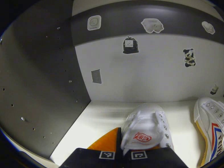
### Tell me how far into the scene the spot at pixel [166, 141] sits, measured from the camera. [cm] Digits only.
8

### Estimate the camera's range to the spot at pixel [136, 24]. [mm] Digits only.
150

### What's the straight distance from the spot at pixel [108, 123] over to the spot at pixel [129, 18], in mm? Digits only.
278

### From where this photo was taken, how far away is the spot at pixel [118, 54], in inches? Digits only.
8

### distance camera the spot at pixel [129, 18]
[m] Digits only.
0.15

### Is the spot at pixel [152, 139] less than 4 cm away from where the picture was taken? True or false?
false

